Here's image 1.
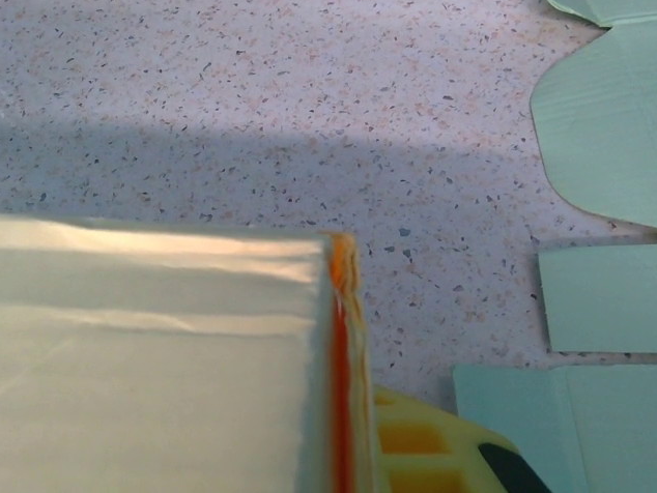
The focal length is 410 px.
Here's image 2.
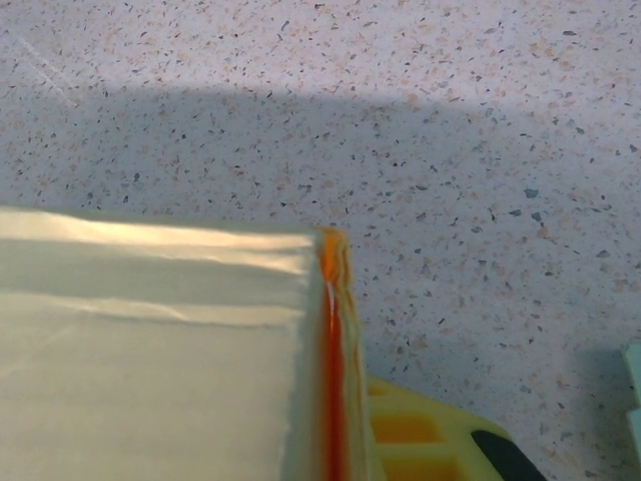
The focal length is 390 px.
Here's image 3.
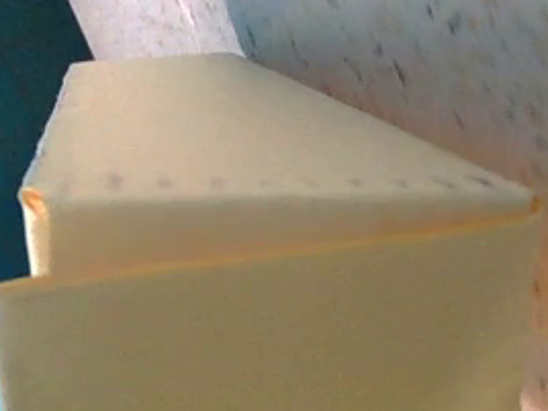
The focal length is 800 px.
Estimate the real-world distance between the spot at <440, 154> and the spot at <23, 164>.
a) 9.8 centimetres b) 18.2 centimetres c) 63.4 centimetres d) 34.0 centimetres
c
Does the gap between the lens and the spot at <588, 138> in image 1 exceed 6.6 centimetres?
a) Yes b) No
a
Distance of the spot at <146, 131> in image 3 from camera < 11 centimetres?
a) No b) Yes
b
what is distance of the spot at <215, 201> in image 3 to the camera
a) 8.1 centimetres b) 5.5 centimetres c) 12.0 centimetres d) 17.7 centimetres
b
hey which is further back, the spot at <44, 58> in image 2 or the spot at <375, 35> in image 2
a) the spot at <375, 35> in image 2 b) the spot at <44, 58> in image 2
b
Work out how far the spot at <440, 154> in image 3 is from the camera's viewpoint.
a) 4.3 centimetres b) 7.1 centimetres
b
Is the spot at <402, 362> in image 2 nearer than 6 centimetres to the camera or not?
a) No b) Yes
a
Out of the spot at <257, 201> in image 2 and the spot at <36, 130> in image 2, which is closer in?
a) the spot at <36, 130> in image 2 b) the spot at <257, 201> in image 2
b
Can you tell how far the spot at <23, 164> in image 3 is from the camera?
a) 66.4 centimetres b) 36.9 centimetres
a
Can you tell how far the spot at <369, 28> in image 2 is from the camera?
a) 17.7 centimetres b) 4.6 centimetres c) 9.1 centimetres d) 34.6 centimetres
a
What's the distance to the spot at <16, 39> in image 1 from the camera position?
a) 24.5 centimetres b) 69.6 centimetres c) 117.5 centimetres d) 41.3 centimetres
a
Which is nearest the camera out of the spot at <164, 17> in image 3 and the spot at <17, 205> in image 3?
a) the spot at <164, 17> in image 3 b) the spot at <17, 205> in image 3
a
